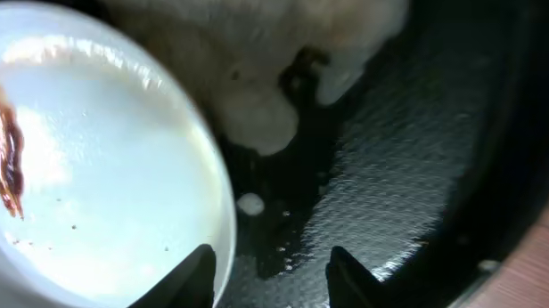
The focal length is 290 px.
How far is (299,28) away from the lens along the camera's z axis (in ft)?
0.422

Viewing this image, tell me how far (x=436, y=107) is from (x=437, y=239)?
0.204 feet

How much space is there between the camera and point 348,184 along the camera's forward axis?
14.1cm

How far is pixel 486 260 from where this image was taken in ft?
0.402

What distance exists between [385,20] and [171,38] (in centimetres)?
9.7

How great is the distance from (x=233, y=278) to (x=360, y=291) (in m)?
0.113

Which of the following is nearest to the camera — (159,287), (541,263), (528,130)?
(159,287)

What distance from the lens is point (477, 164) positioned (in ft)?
0.429

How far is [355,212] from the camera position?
0.472ft

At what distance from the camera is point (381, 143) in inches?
5.32

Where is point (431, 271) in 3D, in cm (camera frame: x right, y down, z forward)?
(7.4, 5.5, 13.6)

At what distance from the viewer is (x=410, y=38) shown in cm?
12.4

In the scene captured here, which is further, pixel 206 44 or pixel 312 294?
pixel 312 294

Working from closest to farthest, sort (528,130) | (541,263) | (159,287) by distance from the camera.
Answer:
(159,287) → (528,130) → (541,263)

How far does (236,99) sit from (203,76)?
1.9 centimetres

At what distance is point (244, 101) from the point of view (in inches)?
5.46

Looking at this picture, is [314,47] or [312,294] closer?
[314,47]

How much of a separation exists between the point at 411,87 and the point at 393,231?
0.070 metres

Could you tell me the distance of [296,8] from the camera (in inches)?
5.00

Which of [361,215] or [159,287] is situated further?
[361,215]

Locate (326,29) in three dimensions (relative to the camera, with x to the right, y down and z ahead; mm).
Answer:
(23, -55, 128)

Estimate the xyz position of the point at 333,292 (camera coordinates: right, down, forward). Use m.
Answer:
(0.018, 0.041, 0.086)

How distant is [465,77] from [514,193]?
0.172 feet
